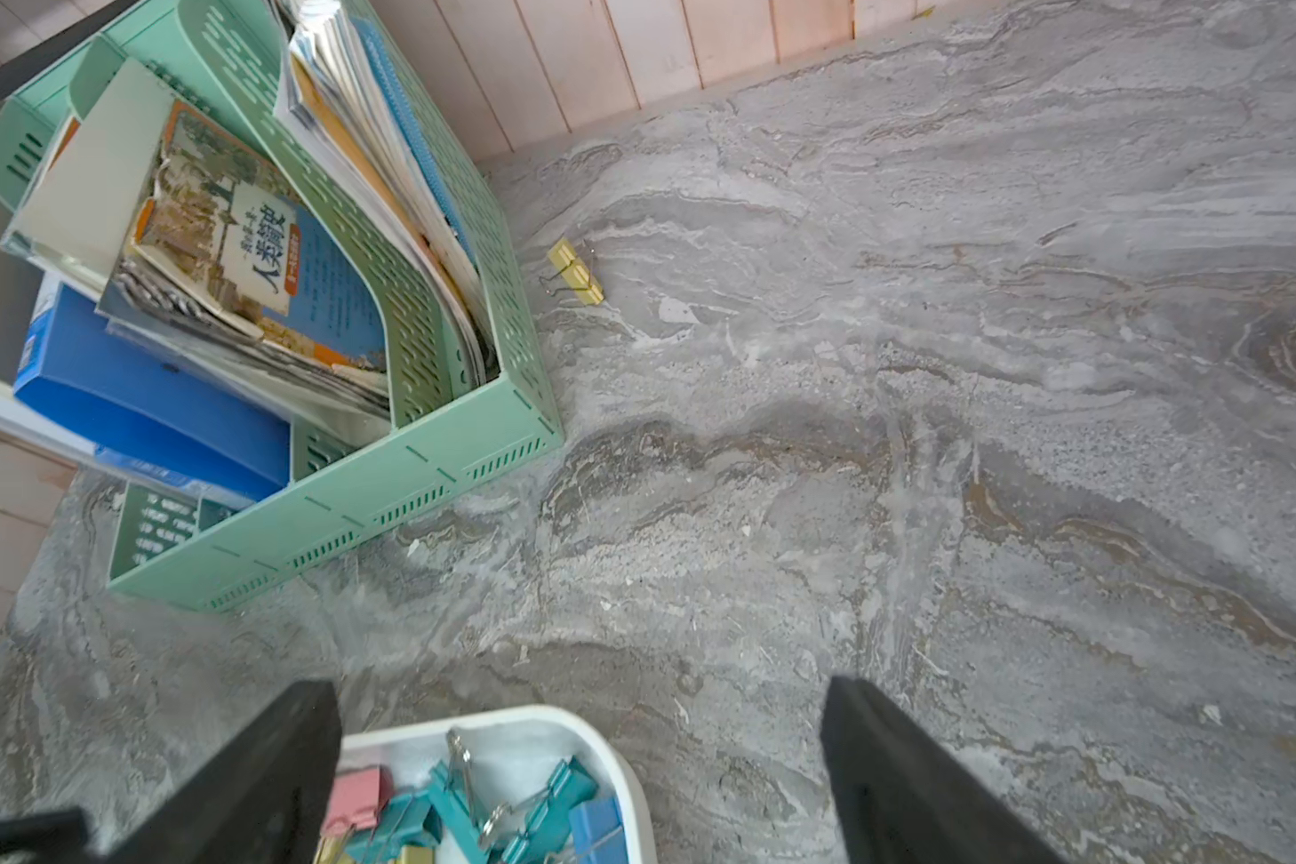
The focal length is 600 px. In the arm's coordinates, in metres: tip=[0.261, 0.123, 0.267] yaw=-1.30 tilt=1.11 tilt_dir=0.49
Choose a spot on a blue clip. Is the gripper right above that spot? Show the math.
Blue clip: at (408, 824)
Spot straight below the gripper: (797, 776)
Gap right in the picture ~ -0.207 m
Gap up in the picture ~ -0.020 m
Picture right, in the arm's axes = (cos(yaw), sin(yaw)) = (cos(-1.30), sin(-1.30)) = (0.267, -0.964)
Picture up, in the arm's axes = (-sin(yaw), cos(yaw)) = (0.964, 0.267)
Move = gap right * picture right + gap up * picture up = -0.207 * (0.267, -0.964) + (-0.020) * (0.964, 0.267) = (-0.075, 0.194) m
Goal = tip + move = (0.261, 0.123) + (-0.075, 0.194) = (0.186, 0.317) m
Distance to move = sqrt((-0.075)**2 + 0.194**2) = 0.208 m
Lined up (within 0.02 m)? 0.208 >= 0.02, so no
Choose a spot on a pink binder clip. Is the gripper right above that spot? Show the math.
Pink binder clip: at (361, 794)
Spot straight below the gripper: (797, 776)
Gap right in the picture ~ -0.239 m
Gap up in the picture ~ -0.007 m
Picture right, in the arm's axes = (cos(yaw), sin(yaw)) = (cos(-1.30), sin(-1.30)) = (0.267, -0.964)
Picture up, in the arm's axes = (-sin(yaw), cos(yaw)) = (0.964, 0.267)
Move = gap right * picture right + gap up * picture up = -0.239 * (0.267, -0.964) + (-0.007) * (0.964, 0.267) = (-0.071, 0.229) m
Goal = tip + move = (0.261, 0.123) + (-0.071, 0.229) = (0.190, 0.352) m
Distance to move = sqrt((-0.071)**2 + 0.229**2) = 0.240 m
Lined up (within 0.02 m)? 0.240 >= 0.02, so no
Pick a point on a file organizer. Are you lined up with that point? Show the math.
File organizer: at (195, 28)
Spot straight below the gripper: (797, 776)
Gap right in the picture ~ -0.242 m
Gap up in the picture ~ 0.338 m
Picture right, in the arm's axes = (cos(yaw), sin(yaw)) = (cos(-1.30), sin(-1.30)) = (0.267, -0.964)
Picture up, in the arm's axes = (-sin(yaw), cos(yaw)) = (0.964, 0.267)
Move = gap right * picture right + gap up * picture up = -0.242 * (0.267, -0.964) + 0.338 * (0.964, 0.267) = (0.261, 0.324) m
Goal = tip + move = (0.261, 0.123) + (0.261, 0.324) = (0.522, 0.447) m
Distance to move = sqrt(0.261**2 + 0.324**2) = 0.416 m
Lined up (within 0.02 m)? 0.416 >= 0.02, so no
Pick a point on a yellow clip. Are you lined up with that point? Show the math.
Yellow clip: at (562, 253)
Spot straight below the gripper: (797, 776)
Gap right in the picture ~ -0.107 m
Gap up in the picture ~ 0.312 m
Picture right, in the arm's axes = (cos(yaw), sin(yaw)) = (cos(-1.30), sin(-1.30)) = (0.267, -0.964)
Picture up, in the arm's axes = (-sin(yaw), cos(yaw)) = (0.964, 0.267)
Move = gap right * picture right + gap up * picture up = -0.107 * (0.267, -0.964) + 0.312 * (0.964, 0.267) = (0.272, 0.186) m
Goal = tip + move = (0.261, 0.123) + (0.272, 0.186) = (0.533, 0.309) m
Distance to move = sqrt(0.272**2 + 0.186**2) = 0.330 m
Lined up (within 0.02 m)? 0.330 >= 0.02, so no
